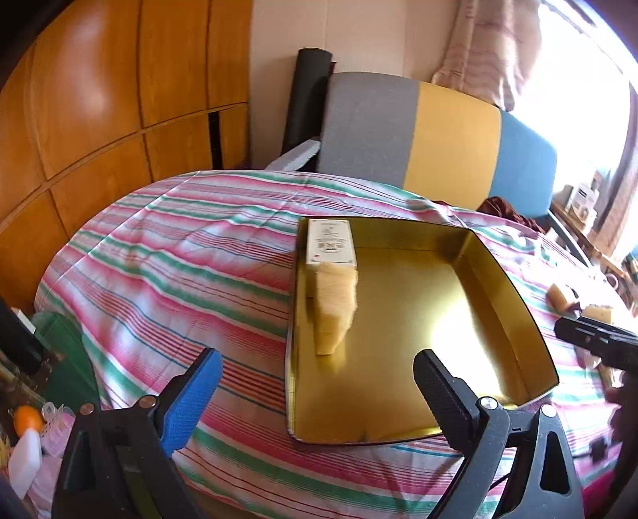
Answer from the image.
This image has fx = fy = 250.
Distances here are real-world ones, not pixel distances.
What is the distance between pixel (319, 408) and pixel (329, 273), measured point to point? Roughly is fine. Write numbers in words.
twelve centimetres
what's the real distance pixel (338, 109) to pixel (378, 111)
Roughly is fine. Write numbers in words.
sixteen centimetres
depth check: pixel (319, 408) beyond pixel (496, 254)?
nope
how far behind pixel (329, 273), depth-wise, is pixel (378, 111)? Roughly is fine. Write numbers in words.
fifty-seven centimetres
